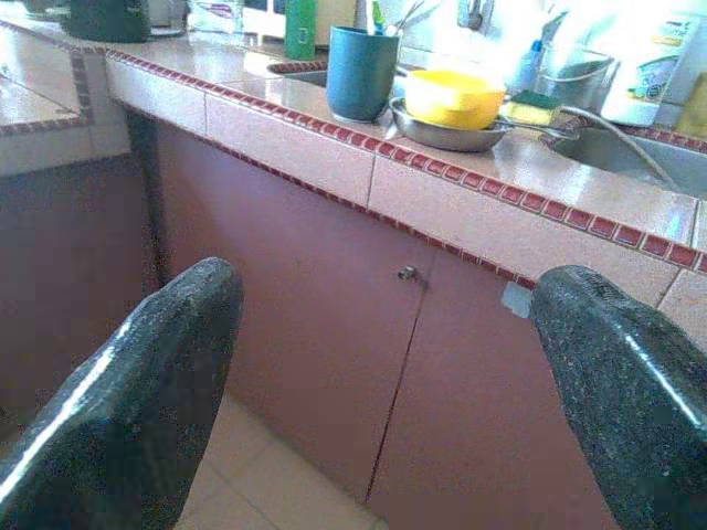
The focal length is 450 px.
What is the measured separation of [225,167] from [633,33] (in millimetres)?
669

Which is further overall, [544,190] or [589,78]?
[589,78]

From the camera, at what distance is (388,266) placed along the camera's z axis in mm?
571

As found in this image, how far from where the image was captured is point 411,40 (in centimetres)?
96.4

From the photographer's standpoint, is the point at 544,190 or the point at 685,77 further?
the point at 685,77

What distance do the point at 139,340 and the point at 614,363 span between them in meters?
0.073

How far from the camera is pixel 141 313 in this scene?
0.069 m

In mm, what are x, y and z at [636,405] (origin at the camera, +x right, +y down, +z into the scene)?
(42, 22, 65)

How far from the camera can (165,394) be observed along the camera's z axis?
6.2 centimetres

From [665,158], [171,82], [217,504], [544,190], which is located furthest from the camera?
[217,504]

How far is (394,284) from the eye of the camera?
1.887 feet

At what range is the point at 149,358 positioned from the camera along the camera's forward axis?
0.200 feet

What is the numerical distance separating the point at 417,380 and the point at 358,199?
0.920ft

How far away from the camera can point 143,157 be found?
852 millimetres

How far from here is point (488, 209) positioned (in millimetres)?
399

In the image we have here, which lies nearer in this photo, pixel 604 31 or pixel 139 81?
pixel 139 81

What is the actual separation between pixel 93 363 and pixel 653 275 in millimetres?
379

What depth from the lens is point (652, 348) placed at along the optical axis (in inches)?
2.56

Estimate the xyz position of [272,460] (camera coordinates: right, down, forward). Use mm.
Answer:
(-169, 415, 905)

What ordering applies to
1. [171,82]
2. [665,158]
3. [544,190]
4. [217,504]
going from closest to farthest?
[544,190]
[171,82]
[665,158]
[217,504]

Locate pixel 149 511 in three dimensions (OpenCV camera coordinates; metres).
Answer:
(-0.029, 0.035, 0.062)

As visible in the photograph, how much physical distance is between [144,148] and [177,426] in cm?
88.1

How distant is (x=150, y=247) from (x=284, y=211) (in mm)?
466
